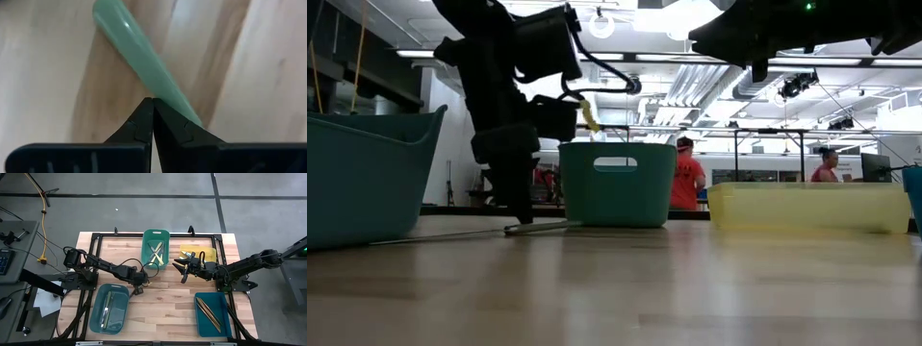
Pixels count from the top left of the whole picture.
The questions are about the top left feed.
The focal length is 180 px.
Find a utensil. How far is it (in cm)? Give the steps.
Position in the image: (142, 68)
Edge pixels: (136, 72), (158, 56)
Size in pixels = sqrt((158 - 136)**2 + (72 - 56)**2) = 27 px
Actual size ~ 1.5 cm
Depth = focal length * actual size / size in pixels = 180 * 1.5 / 27 = 10.0 cm
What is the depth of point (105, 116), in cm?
11.0
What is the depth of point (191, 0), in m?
0.106
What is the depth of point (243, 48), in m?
0.107
